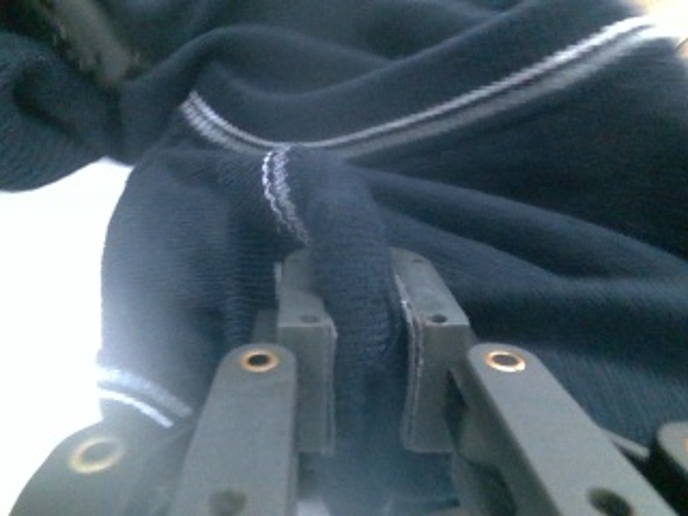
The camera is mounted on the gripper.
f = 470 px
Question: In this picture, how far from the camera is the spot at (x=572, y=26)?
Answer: 120mm

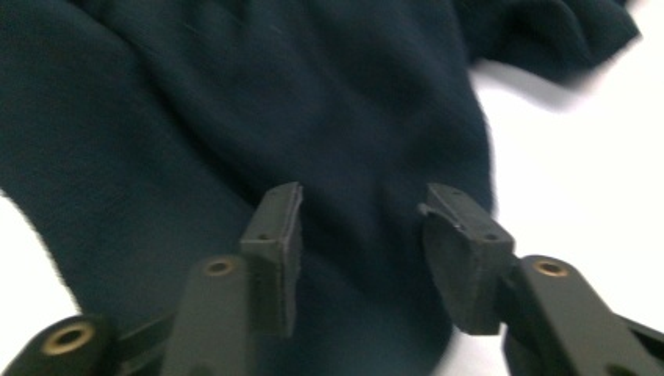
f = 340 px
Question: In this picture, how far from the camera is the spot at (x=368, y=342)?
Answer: 111mm

